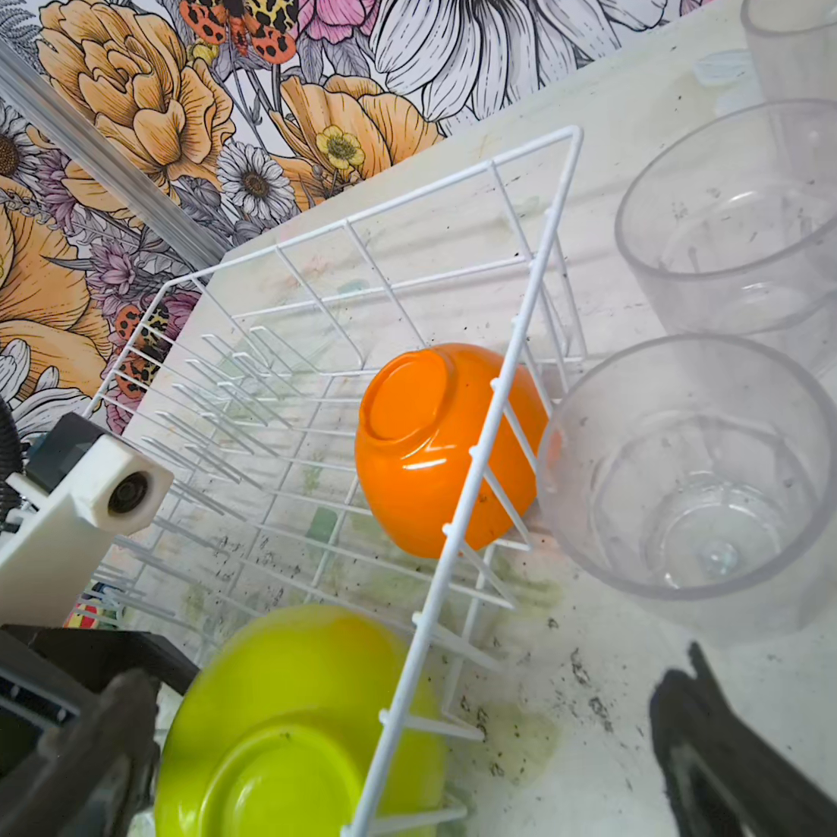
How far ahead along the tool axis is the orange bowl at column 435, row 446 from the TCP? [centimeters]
about 14 centimeters
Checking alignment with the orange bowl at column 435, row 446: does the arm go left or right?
right
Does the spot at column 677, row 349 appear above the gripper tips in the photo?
yes
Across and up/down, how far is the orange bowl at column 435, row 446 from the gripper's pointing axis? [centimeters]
right by 2 centimeters / down by 3 centimeters
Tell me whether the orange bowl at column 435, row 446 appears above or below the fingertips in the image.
above
